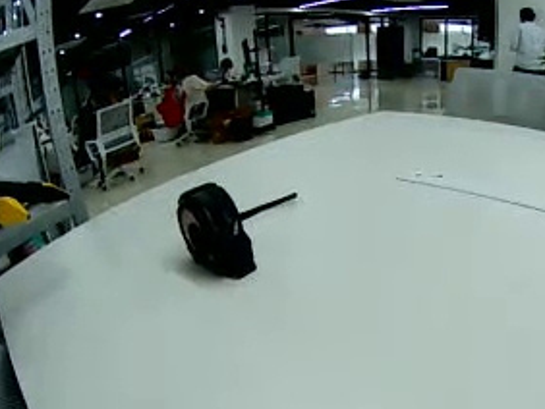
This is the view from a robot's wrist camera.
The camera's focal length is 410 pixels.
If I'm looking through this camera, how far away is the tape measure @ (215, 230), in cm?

41.9 centimetres

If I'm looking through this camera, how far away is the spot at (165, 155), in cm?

506.8 centimetres

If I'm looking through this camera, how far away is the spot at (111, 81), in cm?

634.3 centimetres

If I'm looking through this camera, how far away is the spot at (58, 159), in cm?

109.7 centimetres

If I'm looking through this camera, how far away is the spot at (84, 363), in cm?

33.5 centimetres

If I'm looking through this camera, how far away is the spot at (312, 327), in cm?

32.0 centimetres

